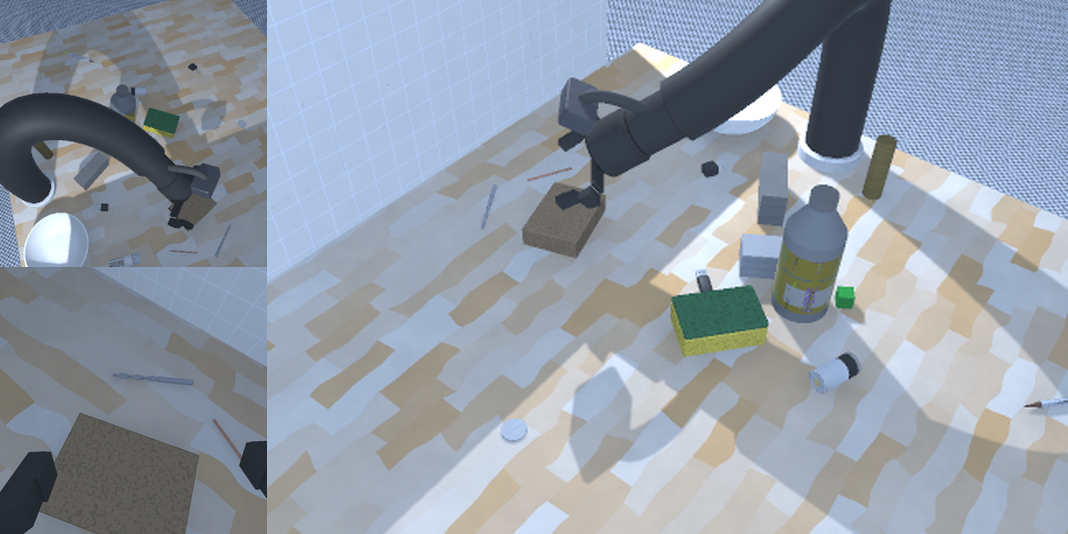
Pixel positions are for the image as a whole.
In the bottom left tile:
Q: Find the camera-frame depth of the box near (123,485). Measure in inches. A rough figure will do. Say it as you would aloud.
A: Five inches
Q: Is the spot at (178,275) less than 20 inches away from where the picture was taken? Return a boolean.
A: True
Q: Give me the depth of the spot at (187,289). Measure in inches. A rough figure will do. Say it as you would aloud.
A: Twelve inches
